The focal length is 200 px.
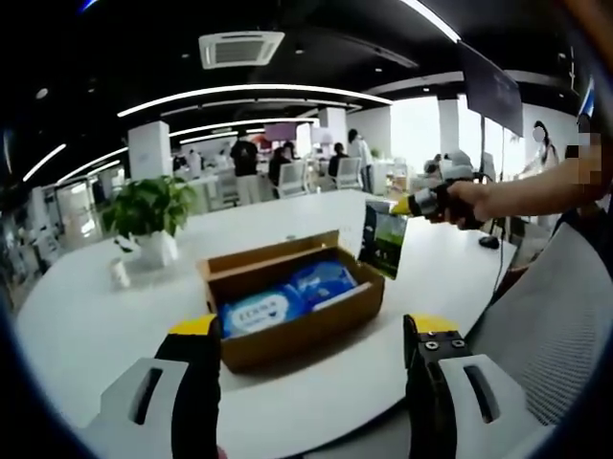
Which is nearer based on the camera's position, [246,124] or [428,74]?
[428,74]

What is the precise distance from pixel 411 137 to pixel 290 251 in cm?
556.8

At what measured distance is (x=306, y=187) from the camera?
3154 millimetres

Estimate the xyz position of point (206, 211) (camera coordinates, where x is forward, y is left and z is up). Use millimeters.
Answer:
(2964, 1733, 260)

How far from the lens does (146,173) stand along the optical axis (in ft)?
12.395

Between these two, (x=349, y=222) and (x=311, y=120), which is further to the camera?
(x=311, y=120)

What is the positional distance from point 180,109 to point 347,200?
17.357 feet

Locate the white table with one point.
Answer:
(86, 325)

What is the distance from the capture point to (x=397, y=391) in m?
0.200

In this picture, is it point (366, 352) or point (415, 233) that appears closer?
point (366, 352)

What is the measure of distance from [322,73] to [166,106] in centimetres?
388.3

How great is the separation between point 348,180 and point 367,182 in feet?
2.060

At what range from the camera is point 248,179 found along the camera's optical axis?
2820mm

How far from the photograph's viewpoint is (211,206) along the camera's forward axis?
3.148m

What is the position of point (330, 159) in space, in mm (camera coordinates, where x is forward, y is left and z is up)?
(3389, -304, 1195)

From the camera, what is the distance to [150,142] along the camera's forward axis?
11.968 feet

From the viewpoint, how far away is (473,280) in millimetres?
390

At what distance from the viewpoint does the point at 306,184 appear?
10.293 ft

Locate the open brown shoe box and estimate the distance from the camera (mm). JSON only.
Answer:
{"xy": [290, 306], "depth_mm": 351}
